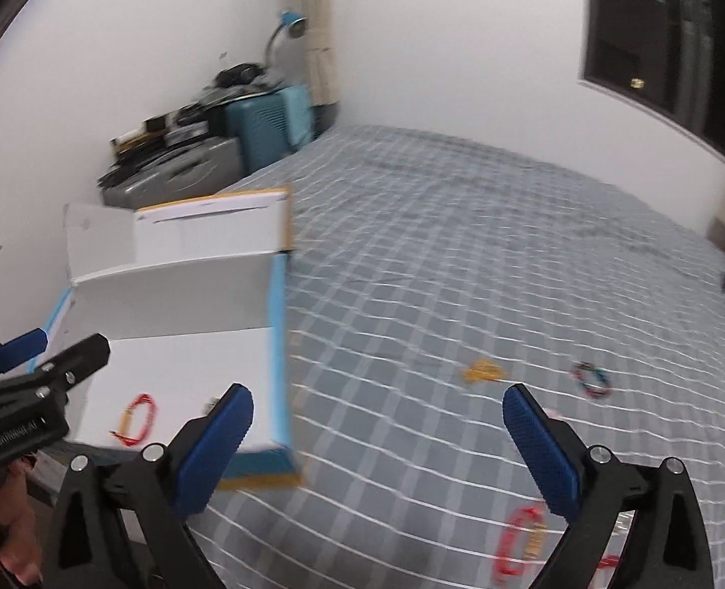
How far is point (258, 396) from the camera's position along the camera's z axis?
1.098 ft

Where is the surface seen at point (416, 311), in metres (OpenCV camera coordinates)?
(0.079, 0.024, 0.446)

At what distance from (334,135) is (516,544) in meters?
1.294

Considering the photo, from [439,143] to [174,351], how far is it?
1063 mm

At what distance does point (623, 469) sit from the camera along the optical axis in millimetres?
47

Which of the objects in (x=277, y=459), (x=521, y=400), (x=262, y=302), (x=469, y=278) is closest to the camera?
(x=521, y=400)

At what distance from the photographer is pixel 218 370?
1.172 ft

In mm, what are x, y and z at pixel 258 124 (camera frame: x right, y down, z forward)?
(-363, -582, 910)

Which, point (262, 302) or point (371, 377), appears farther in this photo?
point (262, 302)

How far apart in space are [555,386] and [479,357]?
0.377 feet

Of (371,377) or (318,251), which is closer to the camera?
(371,377)

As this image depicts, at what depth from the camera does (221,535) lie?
208mm

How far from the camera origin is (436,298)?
0.471m

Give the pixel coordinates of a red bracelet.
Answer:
[520,542]

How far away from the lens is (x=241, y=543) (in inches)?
8.04

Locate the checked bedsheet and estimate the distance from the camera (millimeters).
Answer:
(474, 257), 581 millimeters

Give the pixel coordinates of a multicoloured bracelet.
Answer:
[590, 379]

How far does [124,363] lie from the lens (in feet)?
1.142

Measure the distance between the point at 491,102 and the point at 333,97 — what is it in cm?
62.9

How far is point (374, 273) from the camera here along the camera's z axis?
52.0 cm
